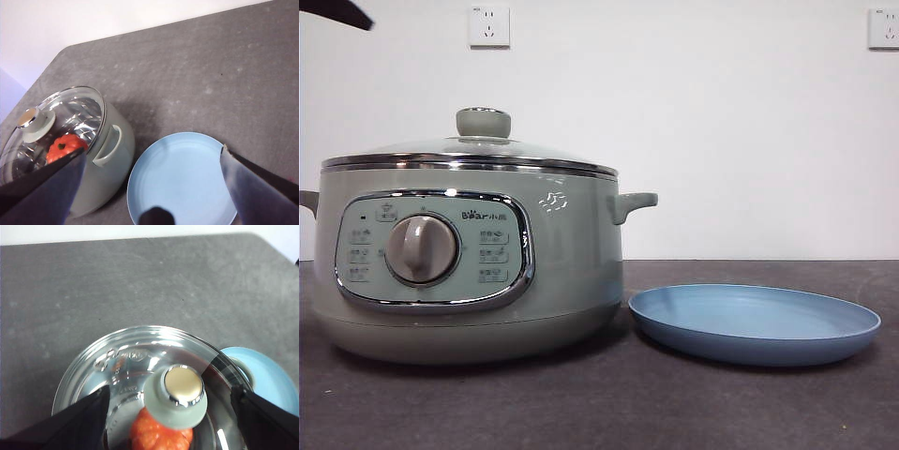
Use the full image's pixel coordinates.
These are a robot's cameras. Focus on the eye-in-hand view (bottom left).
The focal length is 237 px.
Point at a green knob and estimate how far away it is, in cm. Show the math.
Location: (180, 393)
Endpoints: (170, 366), (179, 429)
Apparent size = √((179 - 170)² + (429 - 366)²) = 64 px
True size ≈ 6.2 cm
Depth = focal length × true size / apparent size = 237 × 6.2 / 64 = 23.0 cm
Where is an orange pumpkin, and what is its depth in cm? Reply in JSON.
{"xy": [159, 446], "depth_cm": 26.2}
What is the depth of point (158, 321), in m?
0.550
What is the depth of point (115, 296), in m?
0.561
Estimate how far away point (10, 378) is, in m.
0.383
